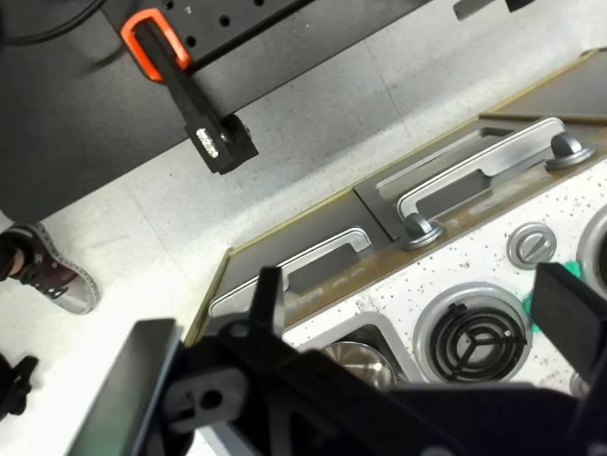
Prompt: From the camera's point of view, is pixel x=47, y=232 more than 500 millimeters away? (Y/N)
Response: Y

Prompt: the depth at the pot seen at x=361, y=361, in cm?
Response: 53

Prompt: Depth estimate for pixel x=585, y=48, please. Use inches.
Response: 40

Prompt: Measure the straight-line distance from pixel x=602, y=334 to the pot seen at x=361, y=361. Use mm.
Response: 439

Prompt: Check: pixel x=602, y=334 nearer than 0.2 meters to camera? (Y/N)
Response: Y

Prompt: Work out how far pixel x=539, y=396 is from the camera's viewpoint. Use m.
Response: 0.09

